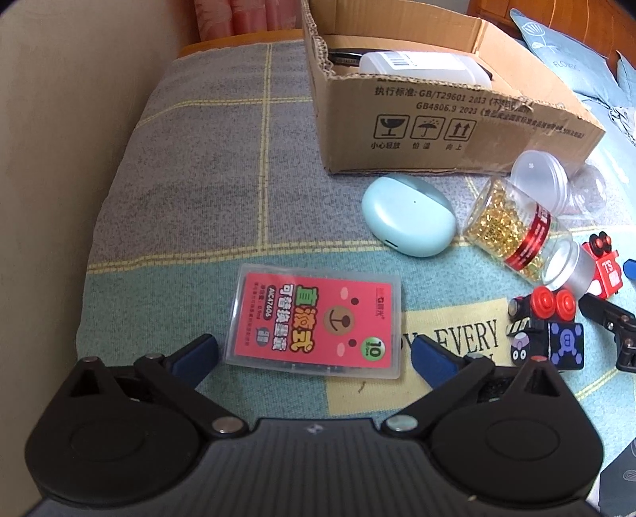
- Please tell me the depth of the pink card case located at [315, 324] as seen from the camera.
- 14.4 cm.
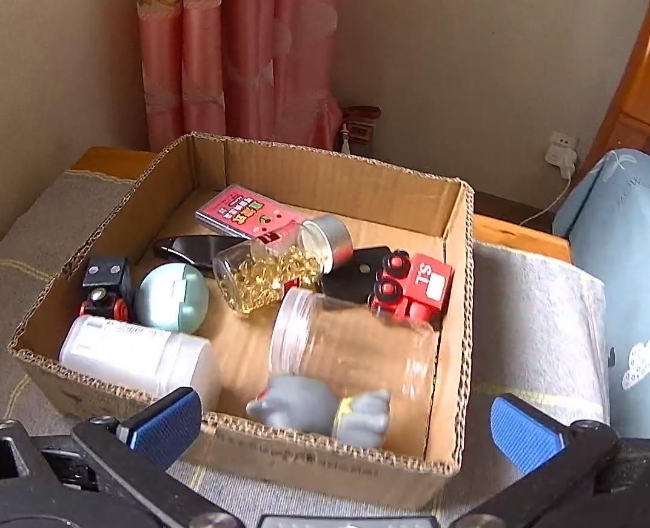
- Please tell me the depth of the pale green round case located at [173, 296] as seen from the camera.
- 28.7 cm.
